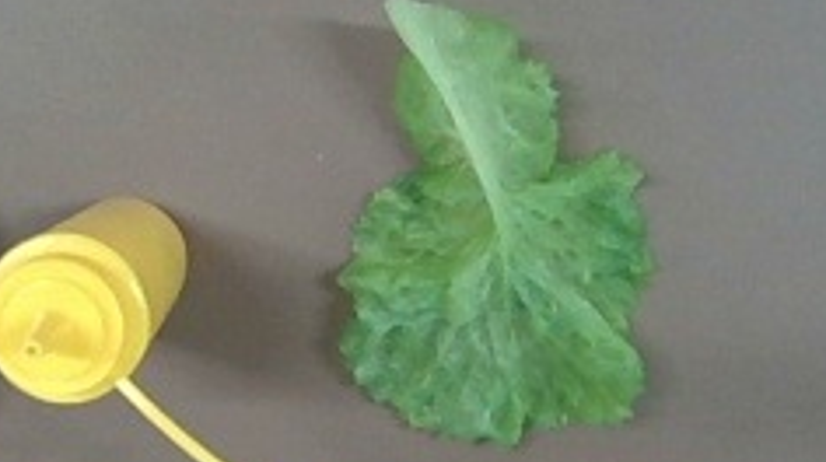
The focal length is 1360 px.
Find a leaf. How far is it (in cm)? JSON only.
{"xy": [498, 271], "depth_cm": 48.9}
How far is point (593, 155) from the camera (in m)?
0.497
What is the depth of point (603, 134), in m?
0.496
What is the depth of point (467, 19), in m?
0.451
